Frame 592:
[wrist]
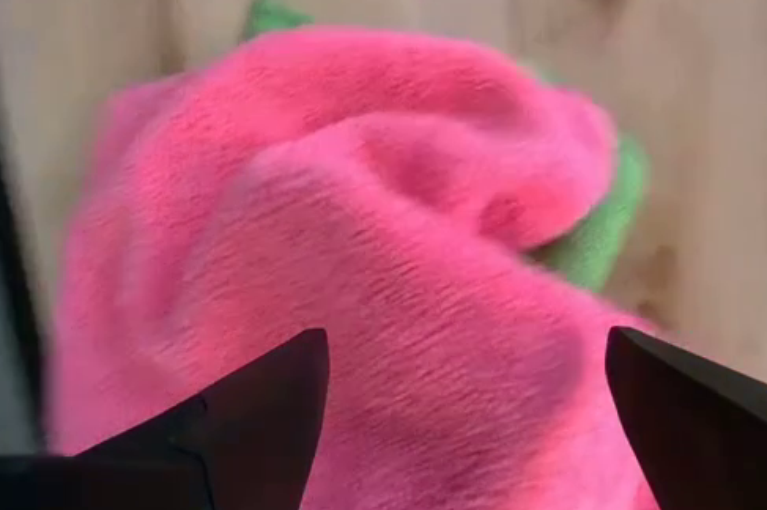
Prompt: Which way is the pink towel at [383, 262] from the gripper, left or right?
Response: Left

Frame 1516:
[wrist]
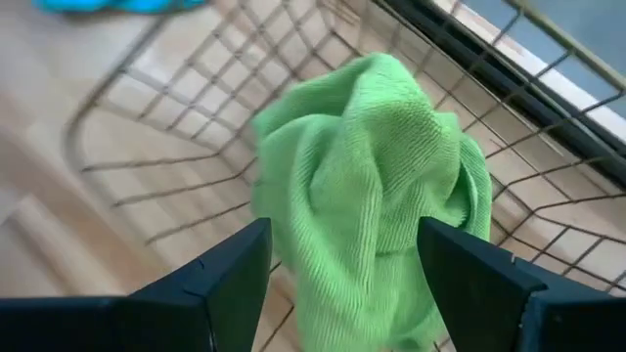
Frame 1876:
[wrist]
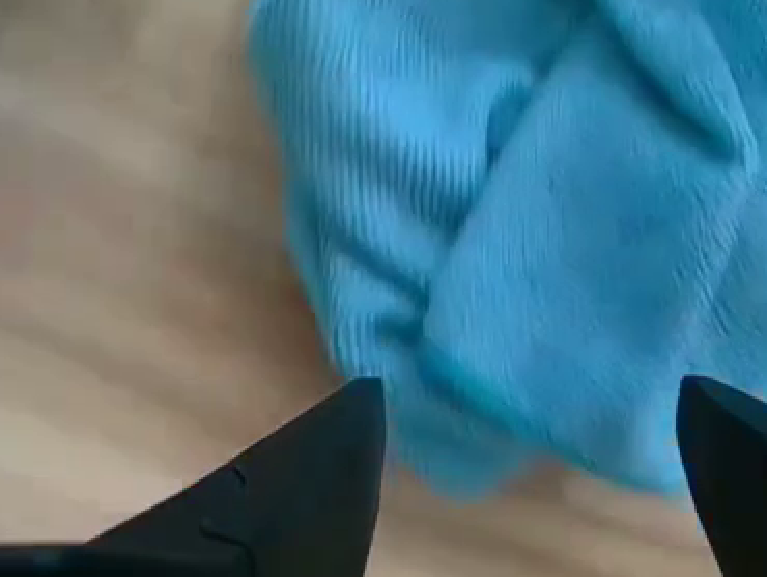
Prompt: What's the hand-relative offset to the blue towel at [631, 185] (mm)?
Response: Right: 22 mm, up: 26 mm and forward: 46 mm

